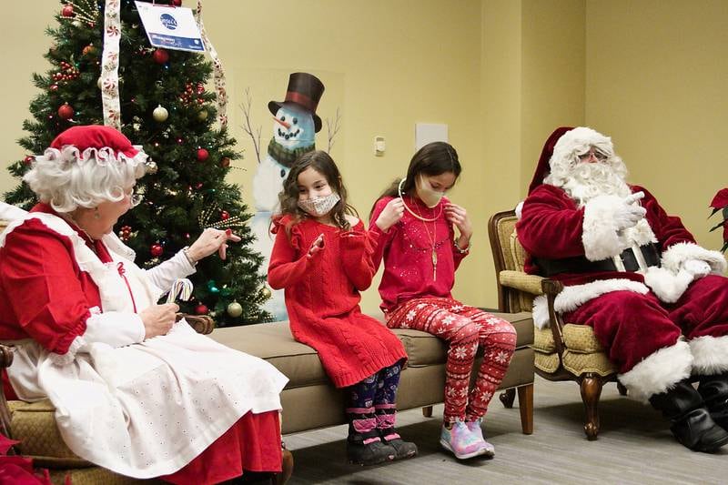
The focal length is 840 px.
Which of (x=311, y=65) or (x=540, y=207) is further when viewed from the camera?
(x=311, y=65)

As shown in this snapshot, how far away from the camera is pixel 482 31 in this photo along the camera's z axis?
275 inches

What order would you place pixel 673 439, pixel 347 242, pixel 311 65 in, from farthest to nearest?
pixel 311 65 → pixel 673 439 → pixel 347 242

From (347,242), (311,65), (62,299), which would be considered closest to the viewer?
(62,299)

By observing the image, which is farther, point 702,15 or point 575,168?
point 702,15

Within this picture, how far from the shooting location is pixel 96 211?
2197 millimetres

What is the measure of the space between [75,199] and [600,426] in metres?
2.52

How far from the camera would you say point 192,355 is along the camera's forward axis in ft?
7.23

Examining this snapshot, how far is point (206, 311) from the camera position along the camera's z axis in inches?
143

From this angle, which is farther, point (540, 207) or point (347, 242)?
point (540, 207)

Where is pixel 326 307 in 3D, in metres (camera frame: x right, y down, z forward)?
(-0.13, 0.23, 2.93)

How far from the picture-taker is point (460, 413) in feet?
10.3

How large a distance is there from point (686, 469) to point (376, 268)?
4.32 ft

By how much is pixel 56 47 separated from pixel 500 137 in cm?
406

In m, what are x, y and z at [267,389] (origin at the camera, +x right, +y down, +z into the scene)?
(-0.25, 0.38, 2.18)

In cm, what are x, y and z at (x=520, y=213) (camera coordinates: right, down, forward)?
(73, -14, 392)

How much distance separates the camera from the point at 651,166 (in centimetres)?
643

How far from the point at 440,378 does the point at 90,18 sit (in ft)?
6.89

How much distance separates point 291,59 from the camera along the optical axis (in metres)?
5.85

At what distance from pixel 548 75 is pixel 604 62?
48 centimetres

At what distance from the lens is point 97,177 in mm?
2131

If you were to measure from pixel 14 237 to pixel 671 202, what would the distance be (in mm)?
5325

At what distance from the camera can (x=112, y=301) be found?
2.20 meters
